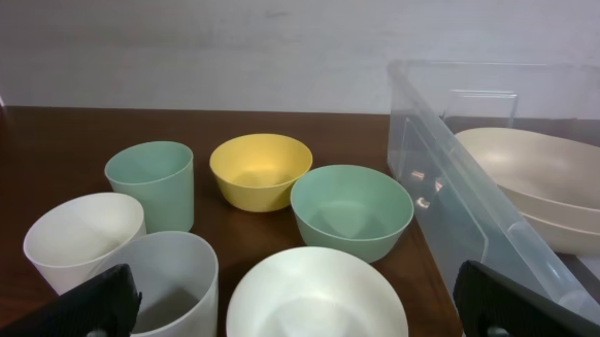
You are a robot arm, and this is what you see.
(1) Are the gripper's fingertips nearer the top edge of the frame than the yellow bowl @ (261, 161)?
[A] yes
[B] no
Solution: [B]
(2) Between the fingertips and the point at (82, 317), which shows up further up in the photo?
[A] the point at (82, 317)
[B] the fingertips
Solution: [B]
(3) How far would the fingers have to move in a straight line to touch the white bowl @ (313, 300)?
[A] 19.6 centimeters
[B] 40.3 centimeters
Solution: [A]
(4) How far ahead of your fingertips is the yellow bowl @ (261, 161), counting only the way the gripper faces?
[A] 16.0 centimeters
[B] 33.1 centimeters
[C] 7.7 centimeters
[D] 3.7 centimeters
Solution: [B]
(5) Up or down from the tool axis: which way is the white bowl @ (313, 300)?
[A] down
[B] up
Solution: [A]
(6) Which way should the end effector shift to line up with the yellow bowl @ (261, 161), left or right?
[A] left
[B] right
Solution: [A]
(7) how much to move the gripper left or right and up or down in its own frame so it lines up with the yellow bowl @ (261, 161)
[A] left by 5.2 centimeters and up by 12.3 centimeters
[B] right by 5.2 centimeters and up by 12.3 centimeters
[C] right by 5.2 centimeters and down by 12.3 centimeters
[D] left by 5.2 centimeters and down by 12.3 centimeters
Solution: [D]
